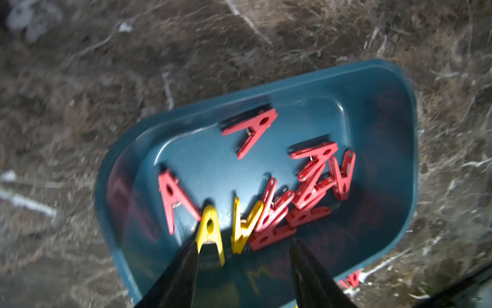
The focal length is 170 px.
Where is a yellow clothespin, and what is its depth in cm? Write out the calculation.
Position in the image: (210, 229)
Edge pixels: (195, 239), (220, 234)
Size in the image = √((220 − 195)² + (239 − 234)²) = 25 px
Actual size ≈ 2.4 cm
Distance from the camera = focal length × actual size / size in the image = 170 × 2.4 / 25 = 16.3 cm
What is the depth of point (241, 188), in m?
0.183
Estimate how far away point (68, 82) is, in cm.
13.5
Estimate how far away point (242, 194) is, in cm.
18.5
